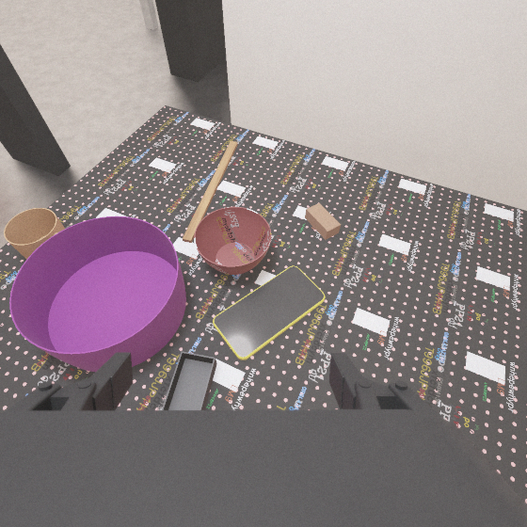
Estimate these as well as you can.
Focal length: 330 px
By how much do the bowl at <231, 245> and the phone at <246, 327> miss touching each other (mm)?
29 millimeters.
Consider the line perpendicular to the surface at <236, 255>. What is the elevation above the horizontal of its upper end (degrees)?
90 degrees.
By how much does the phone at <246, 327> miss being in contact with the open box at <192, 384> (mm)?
25 millimeters.
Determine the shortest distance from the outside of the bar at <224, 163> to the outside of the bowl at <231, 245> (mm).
41 millimeters.
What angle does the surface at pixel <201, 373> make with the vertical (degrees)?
90 degrees.
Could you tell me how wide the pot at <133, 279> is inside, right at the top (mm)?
197 millimeters.
